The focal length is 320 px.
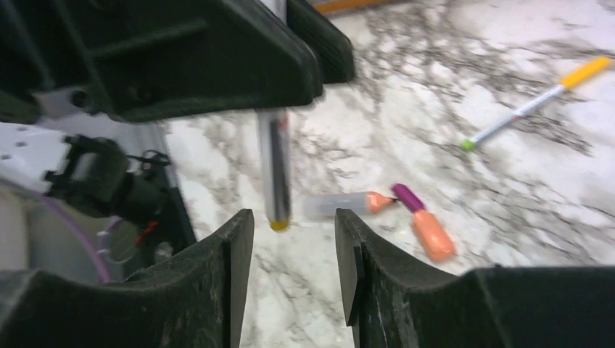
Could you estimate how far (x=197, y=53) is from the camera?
0.304 feet

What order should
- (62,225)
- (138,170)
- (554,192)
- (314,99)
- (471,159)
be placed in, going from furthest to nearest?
(62,225) → (138,170) → (471,159) → (554,192) → (314,99)

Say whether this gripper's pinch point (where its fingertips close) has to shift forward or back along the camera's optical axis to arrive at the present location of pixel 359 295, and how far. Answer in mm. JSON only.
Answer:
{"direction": "back", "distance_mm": 59}

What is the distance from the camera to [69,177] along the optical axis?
34.6 centimetres

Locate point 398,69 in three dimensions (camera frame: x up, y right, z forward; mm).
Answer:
(134, 111, 394)

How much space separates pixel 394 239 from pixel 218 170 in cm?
27.3

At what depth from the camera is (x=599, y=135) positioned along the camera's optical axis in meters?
0.268

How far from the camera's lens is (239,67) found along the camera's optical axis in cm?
8.6

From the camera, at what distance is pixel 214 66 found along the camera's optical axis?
92mm

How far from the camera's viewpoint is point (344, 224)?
0.402ft

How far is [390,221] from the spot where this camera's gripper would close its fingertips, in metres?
0.188

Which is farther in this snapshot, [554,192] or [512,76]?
[512,76]

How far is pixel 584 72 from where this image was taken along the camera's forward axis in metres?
0.287

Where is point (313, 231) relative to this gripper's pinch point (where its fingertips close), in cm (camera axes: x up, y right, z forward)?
(-4.3, 1.1, 19.7)

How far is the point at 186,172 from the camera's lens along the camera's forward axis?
19.19 inches

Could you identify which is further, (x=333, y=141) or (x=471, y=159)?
(x=333, y=141)

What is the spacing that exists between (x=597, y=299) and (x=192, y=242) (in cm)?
43.1

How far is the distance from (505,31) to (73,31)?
40.6 centimetres

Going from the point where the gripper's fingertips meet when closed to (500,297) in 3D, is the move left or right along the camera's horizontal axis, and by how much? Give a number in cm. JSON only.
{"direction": "right", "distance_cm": 2.7}

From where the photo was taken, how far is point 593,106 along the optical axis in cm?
27.9

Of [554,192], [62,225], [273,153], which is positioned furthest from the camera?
[62,225]

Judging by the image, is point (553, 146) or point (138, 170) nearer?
point (553, 146)

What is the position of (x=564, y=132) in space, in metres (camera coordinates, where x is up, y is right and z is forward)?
(0.040, 0.230, 0.280)

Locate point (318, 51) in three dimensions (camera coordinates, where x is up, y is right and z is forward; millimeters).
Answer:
(33, 2, 84)

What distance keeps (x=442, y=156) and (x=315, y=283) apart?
0.184m

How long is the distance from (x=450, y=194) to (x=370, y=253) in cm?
24.1

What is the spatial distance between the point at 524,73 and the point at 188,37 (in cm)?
34.9
